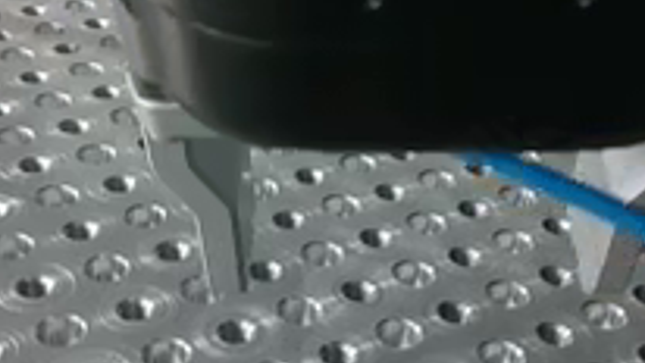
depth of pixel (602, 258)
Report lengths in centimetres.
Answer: Approx. 17.0 cm.
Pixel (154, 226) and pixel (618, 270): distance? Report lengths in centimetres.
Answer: Approx. 9.6 cm.
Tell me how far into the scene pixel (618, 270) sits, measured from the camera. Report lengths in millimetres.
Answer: Approx. 174 mm.
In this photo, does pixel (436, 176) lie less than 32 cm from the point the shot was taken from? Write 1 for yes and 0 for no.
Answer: 1
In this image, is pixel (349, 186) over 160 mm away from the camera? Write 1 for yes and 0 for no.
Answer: 1
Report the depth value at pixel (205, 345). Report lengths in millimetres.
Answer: Approx. 174 mm.
